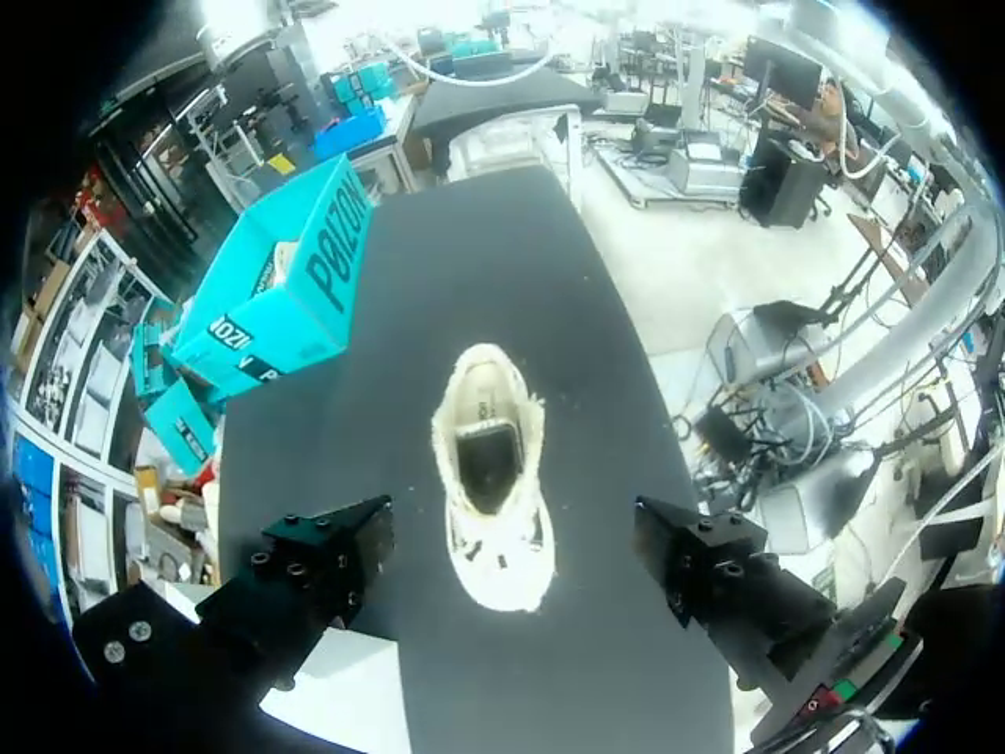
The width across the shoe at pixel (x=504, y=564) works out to 7.3 centimetres.
